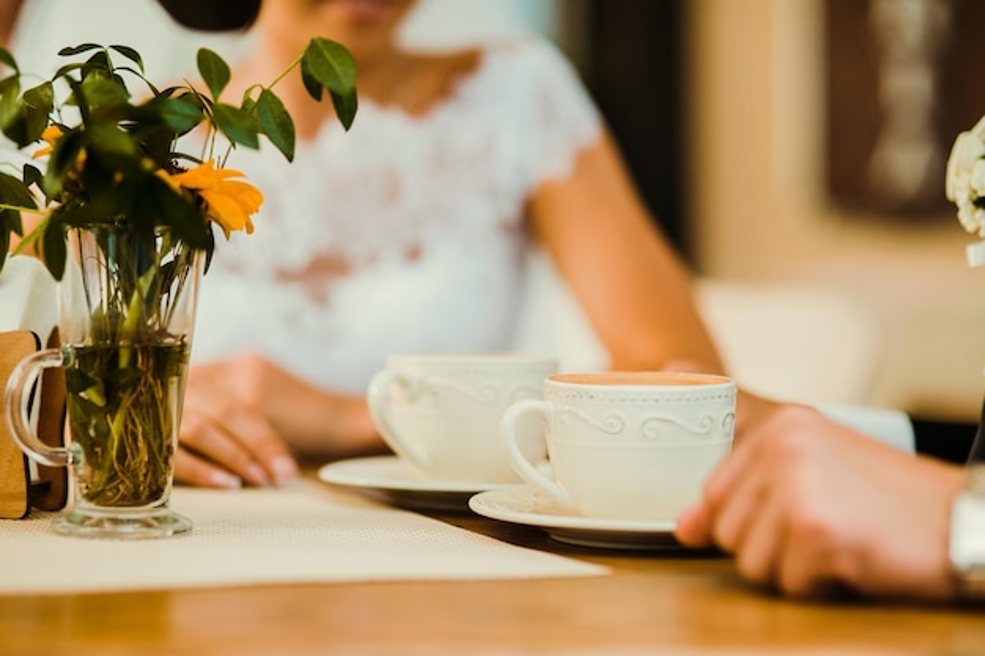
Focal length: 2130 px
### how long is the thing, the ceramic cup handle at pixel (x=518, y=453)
5.3 centimeters

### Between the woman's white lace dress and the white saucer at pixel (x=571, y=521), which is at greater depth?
the woman's white lace dress

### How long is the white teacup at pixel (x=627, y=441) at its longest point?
10.4 centimeters

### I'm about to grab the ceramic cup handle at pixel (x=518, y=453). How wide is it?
2.4 centimeters

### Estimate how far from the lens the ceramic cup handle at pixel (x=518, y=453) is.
104.6 centimeters

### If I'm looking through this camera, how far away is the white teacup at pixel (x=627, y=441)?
100.0 centimeters

